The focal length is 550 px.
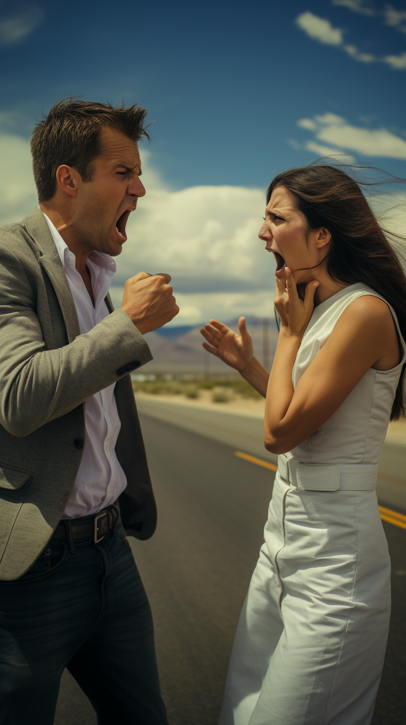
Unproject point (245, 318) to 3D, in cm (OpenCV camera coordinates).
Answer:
(22, -22, 280)

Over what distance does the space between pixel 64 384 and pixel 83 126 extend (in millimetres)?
994

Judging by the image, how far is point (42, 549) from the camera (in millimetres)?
1604

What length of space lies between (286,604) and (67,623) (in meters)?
0.73

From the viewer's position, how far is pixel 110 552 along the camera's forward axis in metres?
1.98

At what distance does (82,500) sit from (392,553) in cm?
418

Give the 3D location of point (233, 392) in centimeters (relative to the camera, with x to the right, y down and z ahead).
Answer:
(223, 220, 3997)

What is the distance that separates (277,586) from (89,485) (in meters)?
0.77

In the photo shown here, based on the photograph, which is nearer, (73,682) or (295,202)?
(295,202)

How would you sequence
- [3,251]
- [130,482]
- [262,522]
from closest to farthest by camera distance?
[3,251]
[130,482]
[262,522]

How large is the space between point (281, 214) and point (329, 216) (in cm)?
19

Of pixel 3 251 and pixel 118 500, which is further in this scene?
pixel 118 500

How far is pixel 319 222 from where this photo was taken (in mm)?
2100

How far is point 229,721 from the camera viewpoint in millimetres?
1988

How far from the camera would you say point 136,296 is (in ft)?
5.57

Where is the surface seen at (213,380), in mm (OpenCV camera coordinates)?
(1350, 2230, 69188)

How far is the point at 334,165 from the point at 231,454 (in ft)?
29.4

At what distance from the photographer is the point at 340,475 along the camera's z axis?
6.09 feet

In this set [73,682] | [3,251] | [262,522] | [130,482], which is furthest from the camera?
[262,522]

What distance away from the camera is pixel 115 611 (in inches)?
76.7

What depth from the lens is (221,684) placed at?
10.3 feet

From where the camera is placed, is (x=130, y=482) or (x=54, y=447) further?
(x=130, y=482)

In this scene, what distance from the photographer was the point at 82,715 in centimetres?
287
